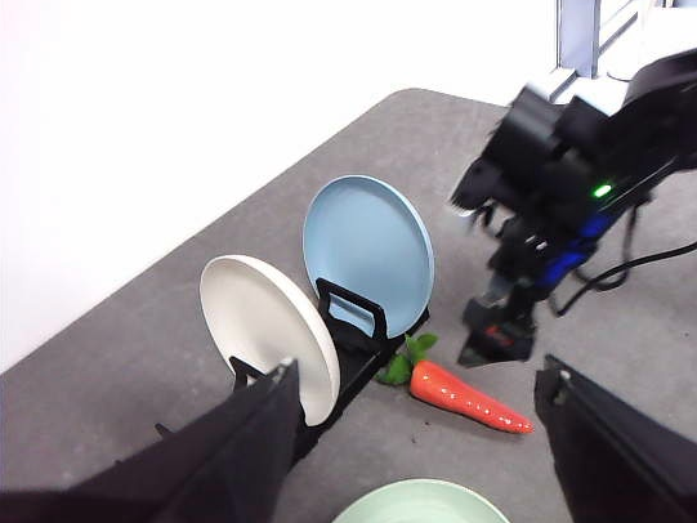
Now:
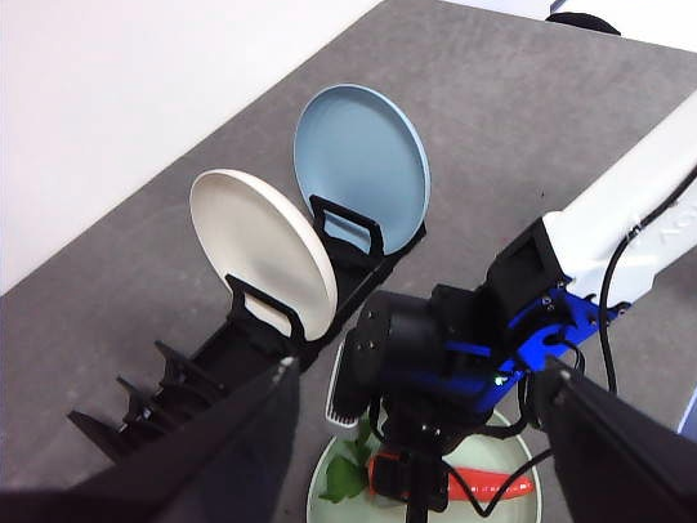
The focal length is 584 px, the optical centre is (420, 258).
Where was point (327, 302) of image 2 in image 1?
[330, 384]
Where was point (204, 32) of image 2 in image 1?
[222, 121]
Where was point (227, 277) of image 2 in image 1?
[231, 359]
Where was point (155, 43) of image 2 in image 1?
[175, 131]
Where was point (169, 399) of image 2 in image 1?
hidden
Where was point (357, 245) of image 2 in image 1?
[361, 328]
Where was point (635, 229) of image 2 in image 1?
moved
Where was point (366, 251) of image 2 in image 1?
[370, 334]
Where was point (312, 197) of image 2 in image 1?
[318, 280]
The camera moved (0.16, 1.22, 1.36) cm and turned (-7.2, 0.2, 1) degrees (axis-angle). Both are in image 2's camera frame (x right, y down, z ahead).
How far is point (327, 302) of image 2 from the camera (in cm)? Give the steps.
Match in image 1: (330, 384)
Lens distortion: small
Without the rotation = (330, 384) rotated by (7.2, -0.2, -1) degrees = (331, 310)
Disparity in y = 310 − 302 = 8 px, too small to triangulate
Depth by eye ≈ 56.7 cm
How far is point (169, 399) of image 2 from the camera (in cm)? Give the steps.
Match in image 1: hidden, so can't triangulate
Depth by eye ≈ 61.1 cm
